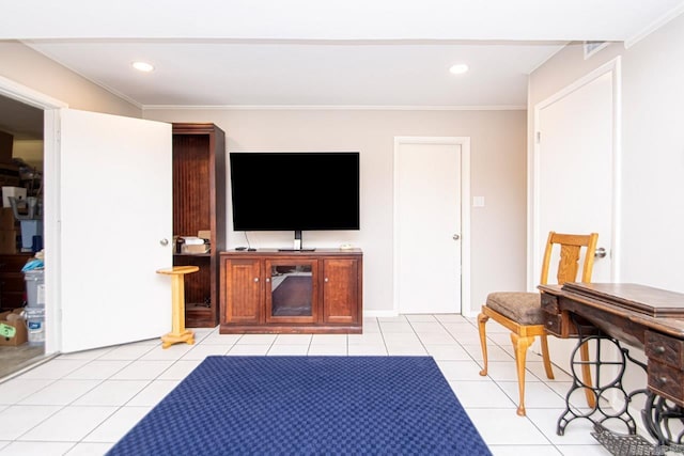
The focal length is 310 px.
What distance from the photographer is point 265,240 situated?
3562mm

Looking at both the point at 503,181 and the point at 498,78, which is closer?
the point at 498,78

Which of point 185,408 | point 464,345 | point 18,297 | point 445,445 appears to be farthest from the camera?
point 18,297

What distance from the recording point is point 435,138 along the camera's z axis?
141 inches

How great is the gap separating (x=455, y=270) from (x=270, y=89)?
2817mm

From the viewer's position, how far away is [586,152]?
2084 millimetres

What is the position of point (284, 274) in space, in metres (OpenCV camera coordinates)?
(-0.57, 0.47, 3.14)

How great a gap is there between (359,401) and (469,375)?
2.87 feet

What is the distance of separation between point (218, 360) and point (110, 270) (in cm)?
124

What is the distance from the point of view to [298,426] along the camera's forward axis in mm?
1688

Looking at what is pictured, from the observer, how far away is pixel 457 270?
369 cm

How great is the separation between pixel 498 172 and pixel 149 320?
3910 millimetres

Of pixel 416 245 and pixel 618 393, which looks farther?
pixel 416 245

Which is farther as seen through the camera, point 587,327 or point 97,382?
point 97,382

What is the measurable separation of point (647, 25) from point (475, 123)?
1.92 m

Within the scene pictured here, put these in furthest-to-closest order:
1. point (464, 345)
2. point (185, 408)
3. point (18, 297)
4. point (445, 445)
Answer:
point (18, 297) → point (464, 345) → point (185, 408) → point (445, 445)

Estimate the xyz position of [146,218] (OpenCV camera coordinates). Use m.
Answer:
(-1.77, -0.09, 2.86)

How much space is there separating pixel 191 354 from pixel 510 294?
2.53 metres

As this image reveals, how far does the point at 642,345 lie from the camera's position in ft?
4.01

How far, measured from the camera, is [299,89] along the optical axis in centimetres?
307

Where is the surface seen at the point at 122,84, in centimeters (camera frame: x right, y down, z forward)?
(-208, -136, 298)

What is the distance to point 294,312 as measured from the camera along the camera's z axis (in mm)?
3121

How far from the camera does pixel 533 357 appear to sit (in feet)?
8.55
